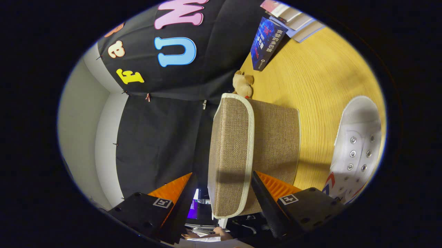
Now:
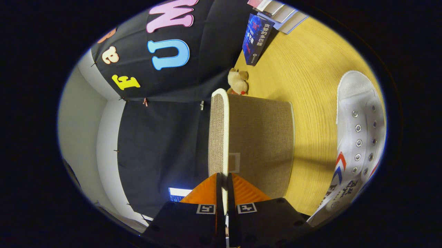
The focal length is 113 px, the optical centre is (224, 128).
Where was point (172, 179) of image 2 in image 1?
[169, 175]
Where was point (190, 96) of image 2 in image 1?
[193, 95]
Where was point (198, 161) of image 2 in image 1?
[196, 160]
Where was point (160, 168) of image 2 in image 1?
[158, 164]
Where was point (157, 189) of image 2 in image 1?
[153, 185]
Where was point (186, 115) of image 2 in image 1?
[188, 113]
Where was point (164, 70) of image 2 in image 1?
[170, 68]
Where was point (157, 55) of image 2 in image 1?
[163, 52]
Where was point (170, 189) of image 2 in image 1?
hidden
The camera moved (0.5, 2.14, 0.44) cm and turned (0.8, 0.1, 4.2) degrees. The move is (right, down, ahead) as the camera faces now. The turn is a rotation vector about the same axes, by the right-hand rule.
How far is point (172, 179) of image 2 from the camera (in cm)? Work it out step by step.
Same point in image 1: (169, 175)
Lens distortion: too large to triangulate
Estimated depth ≈ 94.7 cm
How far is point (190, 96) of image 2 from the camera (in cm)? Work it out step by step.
Same point in image 1: (193, 95)
Lens distortion: too large to triangulate
Estimated depth ≈ 118.0 cm
